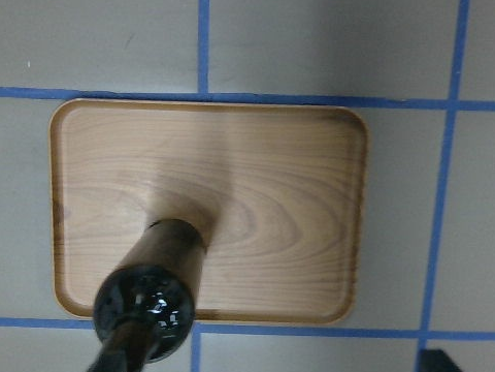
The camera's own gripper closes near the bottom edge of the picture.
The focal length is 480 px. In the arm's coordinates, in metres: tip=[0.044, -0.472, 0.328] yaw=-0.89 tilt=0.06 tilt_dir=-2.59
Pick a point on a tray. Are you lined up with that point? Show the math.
Tray: pixel (266, 179)
Spot straight below the gripper: (246, 194)
Error right in the image ≈ 0.020 m
Error up in the image ≈ 0.016 m
Image right, in the arm's axes = (cos(yaw), sin(yaw)) = (cos(-0.89), sin(-0.89)) = (0.629, -0.777)
Image up, in the arm's axes = (-sin(yaw), cos(yaw)) = (0.777, 0.629)
Move = error right · image right + error up · image up = 0.020 · (0.629, -0.777) + 0.016 · (0.777, 0.629) = (0.025, -0.005) m
Goal = tip + move = (0.044, -0.472) + (0.025, -0.005) = (0.069, -0.477) m
Distance to move = √(0.025² + (-0.005)²) = 0.025 m
Lined up (within 0.02 m)? 0.025 ≥ 0.02, so no
